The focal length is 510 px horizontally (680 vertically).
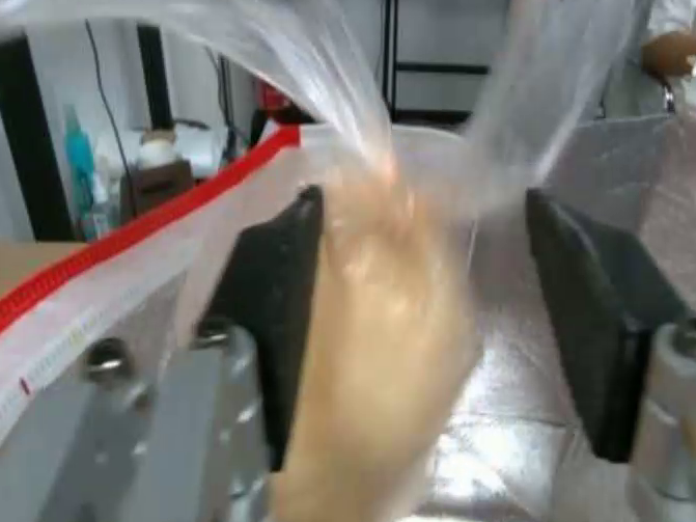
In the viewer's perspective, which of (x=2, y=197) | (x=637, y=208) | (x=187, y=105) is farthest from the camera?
(x=187, y=105)

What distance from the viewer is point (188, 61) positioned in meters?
1.56

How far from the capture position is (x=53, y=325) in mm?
167

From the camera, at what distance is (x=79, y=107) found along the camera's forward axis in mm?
987

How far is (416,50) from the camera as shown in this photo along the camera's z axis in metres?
2.75

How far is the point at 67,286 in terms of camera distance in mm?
166

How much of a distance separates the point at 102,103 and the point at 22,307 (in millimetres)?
1039

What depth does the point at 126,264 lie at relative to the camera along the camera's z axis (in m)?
0.17

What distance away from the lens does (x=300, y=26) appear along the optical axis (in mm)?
157

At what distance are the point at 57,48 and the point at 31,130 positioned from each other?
0.628 feet

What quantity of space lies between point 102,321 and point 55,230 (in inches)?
30.44

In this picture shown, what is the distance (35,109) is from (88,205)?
0.20 meters

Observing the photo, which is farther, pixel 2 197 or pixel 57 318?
pixel 2 197

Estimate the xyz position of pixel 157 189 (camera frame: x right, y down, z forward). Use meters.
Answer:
(-0.378, -0.109, 1.040)

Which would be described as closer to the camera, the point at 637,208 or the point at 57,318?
the point at 57,318

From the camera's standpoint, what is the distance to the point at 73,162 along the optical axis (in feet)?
3.05

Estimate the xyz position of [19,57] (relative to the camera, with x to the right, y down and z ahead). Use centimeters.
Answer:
(-45.8, -21.5, 73.6)

